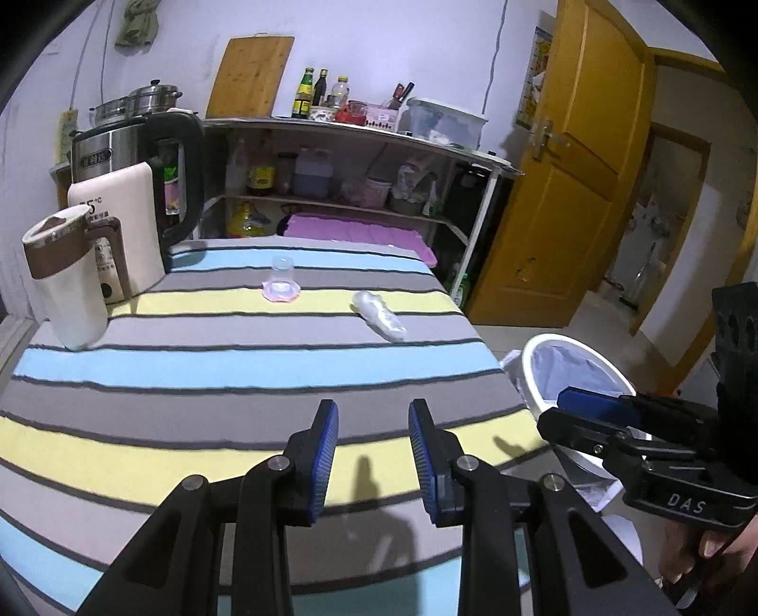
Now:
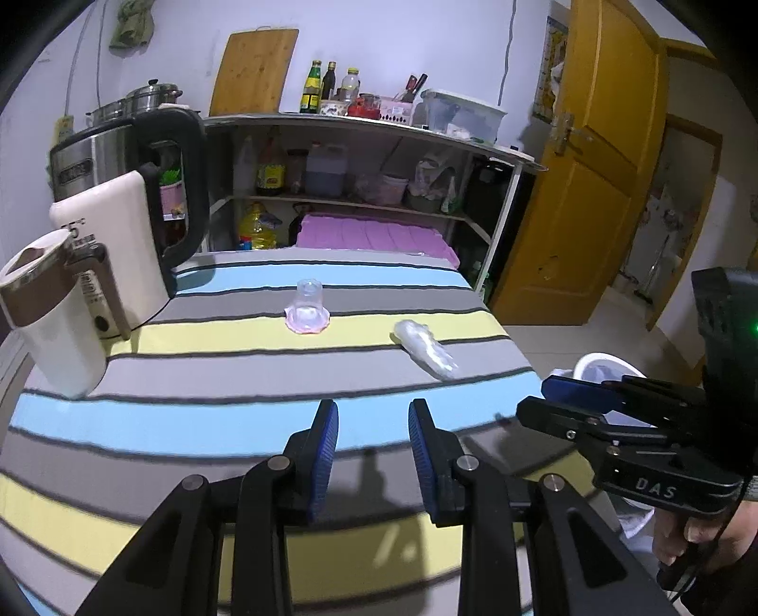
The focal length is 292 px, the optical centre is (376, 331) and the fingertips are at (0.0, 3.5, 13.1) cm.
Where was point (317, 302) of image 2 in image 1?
[290, 278]
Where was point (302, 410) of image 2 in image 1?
[269, 356]
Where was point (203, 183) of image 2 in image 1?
[200, 178]
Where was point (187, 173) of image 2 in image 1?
[187, 167]
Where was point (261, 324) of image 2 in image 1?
[242, 294]
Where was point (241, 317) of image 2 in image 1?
[226, 288]
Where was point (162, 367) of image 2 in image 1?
[156, 324]
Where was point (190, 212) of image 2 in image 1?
[188, 201]
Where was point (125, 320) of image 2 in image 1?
[128, 285]
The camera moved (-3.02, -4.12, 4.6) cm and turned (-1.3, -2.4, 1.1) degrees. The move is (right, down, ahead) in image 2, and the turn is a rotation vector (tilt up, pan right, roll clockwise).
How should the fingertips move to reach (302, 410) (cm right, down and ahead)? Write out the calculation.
In image 1: (269, 356)
Lens distortion: small
Corrected for the turn = (269, 356) rotated by (1.3, 2.4, -1.1) degrees = (283, 351)
Shift in y = 351 - 410 = -59 px
Pixels from centre = 351 - 331 = 20 px
Depth = (focal length * move down - pixels from centre * move ahead) / shift = (292 * (-4.12) - 20 * 4.6) / (-59) = (-1203.04 - 92) / (-59) = -1295.04 / (-59) = 21.9 cm
Right of the camera: about -5.8 cm
Down from the camera: about 6.2 cm
From the fingertips = (right, down, depth) - fingertips = (-5.8, 6.2, 21.9) - (0.0, 3.5, 13.1) = (-5.8, 2.7, 8.8) cm
Between the fingers? no
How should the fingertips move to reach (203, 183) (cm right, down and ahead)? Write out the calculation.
In image 1: (200, 178)
Lens distortion: too large to triangulate
Estimated depth: about 22.5 cm
Right of the camera: about -17.1 cm
Down from the camera: about -14.7 cm
From the fingertips = (right, down, depth) - fingertips = (-17.1, -14.7, 22.5) - (0.0, 3.5, 13.1) = (-17.1, -18.2, 9.4) cm
Between the fingers? no
